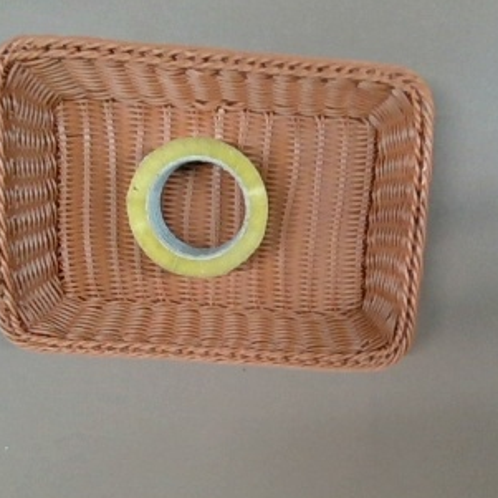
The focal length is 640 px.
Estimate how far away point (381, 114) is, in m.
0.545
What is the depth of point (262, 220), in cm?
52.9
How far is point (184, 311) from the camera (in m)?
0.579
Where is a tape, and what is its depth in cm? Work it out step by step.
Location: (181, 258)
Edges: (128, 207), (267, 207)
Size in the image = 267 - 128 = 139 px
True size: about 11.2 cm
Depth = focal length * true size / size in the image = 640 * 11.2 / 139 = 51.6 cm
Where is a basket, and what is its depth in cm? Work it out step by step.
Location: (336, 134)
Edges: (193, 358), (213, 50)
Size in the image = sqrt((213 - 193)^2 + (358 - 50)^2) = 309 px
True size: about 24.6 cm
Depth = focal length * true size / size in the image = 640 * 24.6 / 309 = 51.0 cm
